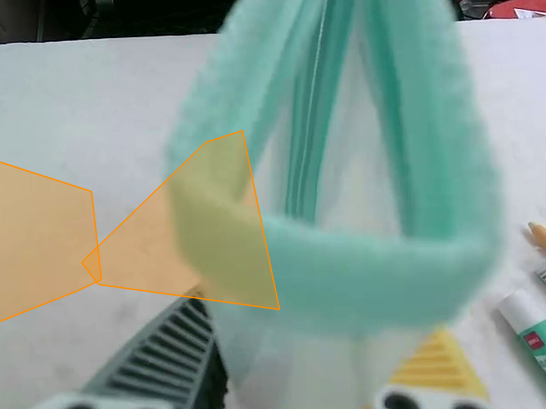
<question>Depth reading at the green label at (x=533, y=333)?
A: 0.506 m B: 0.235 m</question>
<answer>B</answer>
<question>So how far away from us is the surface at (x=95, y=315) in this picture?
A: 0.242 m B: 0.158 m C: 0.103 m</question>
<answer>A</answer>
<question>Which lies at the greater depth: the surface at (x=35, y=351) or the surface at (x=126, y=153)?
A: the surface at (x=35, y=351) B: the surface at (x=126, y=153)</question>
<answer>B</answer>
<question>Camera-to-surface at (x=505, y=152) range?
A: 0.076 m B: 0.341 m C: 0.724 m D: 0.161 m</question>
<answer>B</answer>
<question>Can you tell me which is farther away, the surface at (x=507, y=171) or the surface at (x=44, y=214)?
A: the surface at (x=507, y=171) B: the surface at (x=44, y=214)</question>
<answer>A</answer>
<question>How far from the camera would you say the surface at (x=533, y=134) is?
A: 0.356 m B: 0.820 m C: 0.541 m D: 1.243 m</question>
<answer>A</answer>
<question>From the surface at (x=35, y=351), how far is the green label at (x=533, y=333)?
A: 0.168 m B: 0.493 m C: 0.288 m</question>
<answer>C</answer>
